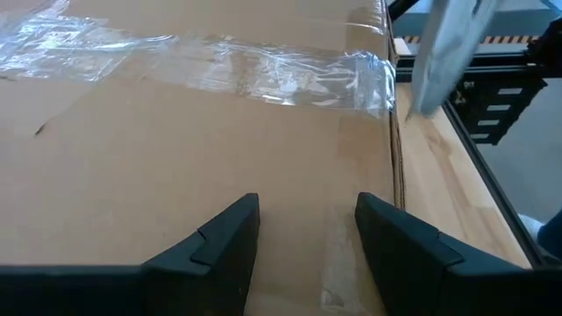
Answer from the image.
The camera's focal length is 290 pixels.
1. the box at [176, 158] vs the tape at [219, 61], which is further away
tape
2. Can you tell how far the point at [300, 53] is from the camera, in cm? Just the number.
18.6
3. Is the separation between the point at [28, 123] and the camera under 30 cm? Yes or no?
yes
